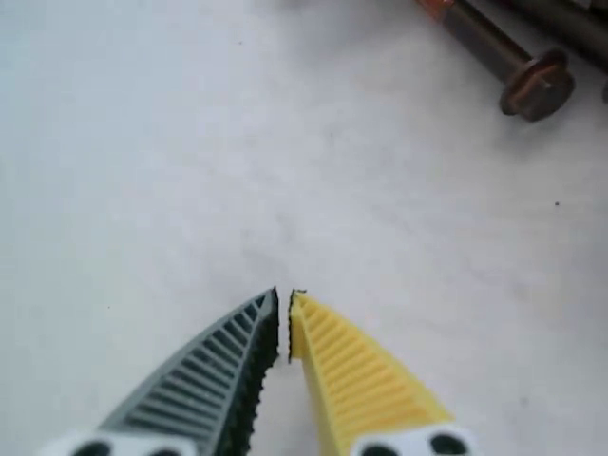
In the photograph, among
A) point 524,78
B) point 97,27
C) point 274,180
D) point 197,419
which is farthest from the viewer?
point 97,27

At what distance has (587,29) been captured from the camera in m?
0.130

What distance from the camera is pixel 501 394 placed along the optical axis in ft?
0.430

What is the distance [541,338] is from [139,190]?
22.3 cm

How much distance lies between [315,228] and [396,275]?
0.040 m

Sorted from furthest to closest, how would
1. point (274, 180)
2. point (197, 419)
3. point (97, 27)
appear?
point (97, 27)
point (274, 180)
point (197, 419)

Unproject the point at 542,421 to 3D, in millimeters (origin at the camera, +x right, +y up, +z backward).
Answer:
(69, -56, -124)

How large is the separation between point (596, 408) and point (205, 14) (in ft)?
0.796

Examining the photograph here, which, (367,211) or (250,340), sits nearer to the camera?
(250,340)

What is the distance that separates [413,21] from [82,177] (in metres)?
0.254

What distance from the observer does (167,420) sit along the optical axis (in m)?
0.083

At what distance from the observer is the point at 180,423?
83 mm

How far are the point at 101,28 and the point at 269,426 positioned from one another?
0.294 meters

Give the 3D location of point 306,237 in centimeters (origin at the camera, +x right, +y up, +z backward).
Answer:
(0.1, -0.4, -17.9)

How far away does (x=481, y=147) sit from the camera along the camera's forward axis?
0.140 metres

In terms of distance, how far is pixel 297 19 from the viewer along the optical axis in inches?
7.54

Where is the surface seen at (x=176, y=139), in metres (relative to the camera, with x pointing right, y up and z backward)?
(-0.072, 0.050, -0.242)

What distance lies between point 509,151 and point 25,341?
38.2 centimetres

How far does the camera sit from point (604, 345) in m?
0.117

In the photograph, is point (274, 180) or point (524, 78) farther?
point (274, 180)

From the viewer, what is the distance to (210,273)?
213 mm

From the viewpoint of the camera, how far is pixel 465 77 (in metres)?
0.146

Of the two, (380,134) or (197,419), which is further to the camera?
(380,134)
